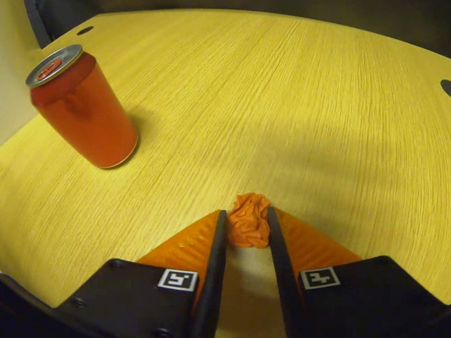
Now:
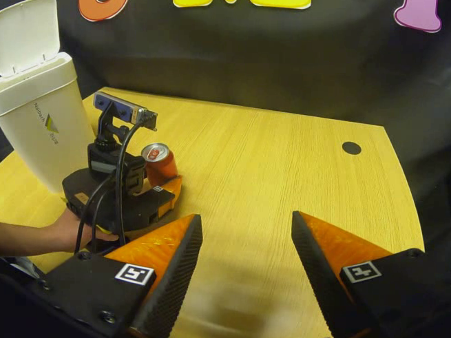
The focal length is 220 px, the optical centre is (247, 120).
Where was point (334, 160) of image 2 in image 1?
[437, 107]
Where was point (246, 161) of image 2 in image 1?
[282, 93]
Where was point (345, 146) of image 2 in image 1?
[444, 85]
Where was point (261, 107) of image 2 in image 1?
[308, 15]
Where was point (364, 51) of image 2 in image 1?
out of view
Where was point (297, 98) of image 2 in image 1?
[366, 2]
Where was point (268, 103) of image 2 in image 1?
[319, 8]
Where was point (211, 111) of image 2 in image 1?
[227, 21]
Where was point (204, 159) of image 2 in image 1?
[200, 87]
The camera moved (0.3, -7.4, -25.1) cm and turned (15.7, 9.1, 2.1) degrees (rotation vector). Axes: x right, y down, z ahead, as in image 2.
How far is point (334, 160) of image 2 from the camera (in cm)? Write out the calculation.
Match in image 1: (437, 107)
Lens distortion: too large to triangulate
Depth ≈ 49.6 cm
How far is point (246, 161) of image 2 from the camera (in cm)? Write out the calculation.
Match in image 1: (282, 93)
Lens distortion: too large to triangulate
Depth ≈ 49.2 cm
